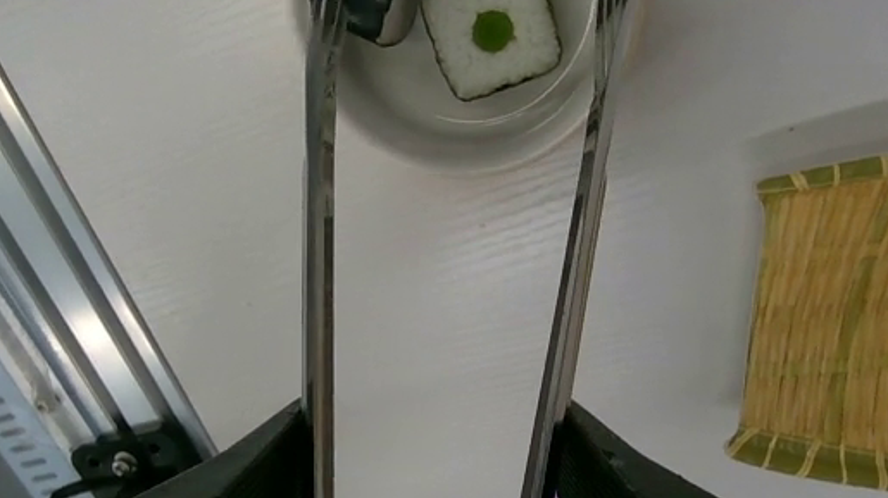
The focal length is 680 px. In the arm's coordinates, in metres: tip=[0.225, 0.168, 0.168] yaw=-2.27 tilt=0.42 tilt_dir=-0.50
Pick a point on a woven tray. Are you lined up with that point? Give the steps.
Woven tray: pixel (871, 390)
Spot straight below the gripper: (469, 198)
Gap right in the image ≈ 0.177 m
Gap up in the image ≈ -0.069 m
Image right, in the arm's axes = (cos(yaw), sin(yaw)) = (cos(-2.27), sin(-2.27)) = (-0.644, -0.765)
Image up, in the arm's axes = (-sin(yaw), cos(yaw)) = (0.765, -0.644)
Move = gap right × image right + gap up × image up = 0.177 × (-0.644, -0.765) + (-0.069) × (0.765, -0.644) = (-0.167, -0.091) m
Target = tip + move = (0.225, 0.168) + (-0.167, -0.091) = (0.058, 0.077) m
Distance to move = √((-0.167)² + (-0.091)²) = 0.190 m
Lined up (within 0.02 m)? 0.190 ≥ 0.02, so no
